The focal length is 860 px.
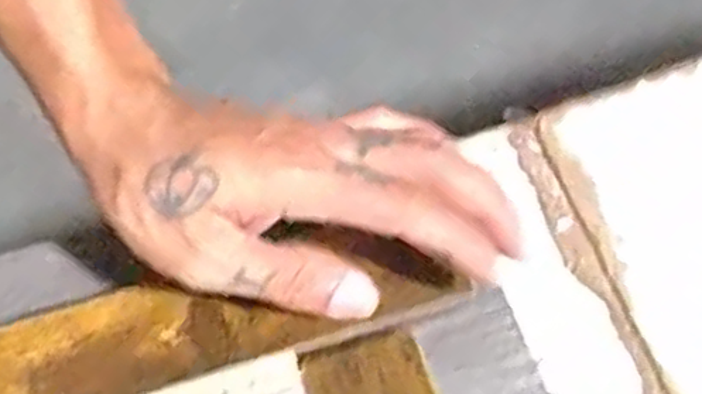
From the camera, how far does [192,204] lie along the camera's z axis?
28.9cm

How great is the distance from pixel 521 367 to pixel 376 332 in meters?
0.060

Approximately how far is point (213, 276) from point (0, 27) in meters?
0.119

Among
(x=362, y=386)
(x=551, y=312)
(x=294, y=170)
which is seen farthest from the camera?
(x=551, y=312)

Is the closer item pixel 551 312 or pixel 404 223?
pixel 404 223

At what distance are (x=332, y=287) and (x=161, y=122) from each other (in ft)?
0.278

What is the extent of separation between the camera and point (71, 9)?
12.12 inches

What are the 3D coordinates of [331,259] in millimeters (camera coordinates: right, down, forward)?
(-7, 22, 306)

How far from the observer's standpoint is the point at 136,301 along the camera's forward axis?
13.21 inches

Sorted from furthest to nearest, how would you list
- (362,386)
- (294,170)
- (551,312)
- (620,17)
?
(620,17), (551,312), (362,386), (294,170)

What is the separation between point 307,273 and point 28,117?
4.195 feet

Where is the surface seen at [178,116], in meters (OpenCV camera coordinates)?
(-0.062, -0.029, 0.309)

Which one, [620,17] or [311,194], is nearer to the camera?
[311,194]

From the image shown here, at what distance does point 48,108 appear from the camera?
12.28 inches

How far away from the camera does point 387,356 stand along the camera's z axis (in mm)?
324

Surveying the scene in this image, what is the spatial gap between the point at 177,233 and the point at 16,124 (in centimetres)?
125.7

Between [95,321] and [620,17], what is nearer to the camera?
[95,321]

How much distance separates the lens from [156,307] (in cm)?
33.4

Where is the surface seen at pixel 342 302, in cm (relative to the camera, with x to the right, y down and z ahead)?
(-0.3, 3.8, 30.4)

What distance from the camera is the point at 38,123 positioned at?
57.37 inches

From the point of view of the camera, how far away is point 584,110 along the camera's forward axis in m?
0.408

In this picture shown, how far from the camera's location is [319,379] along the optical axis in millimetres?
319

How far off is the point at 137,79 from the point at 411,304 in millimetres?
133
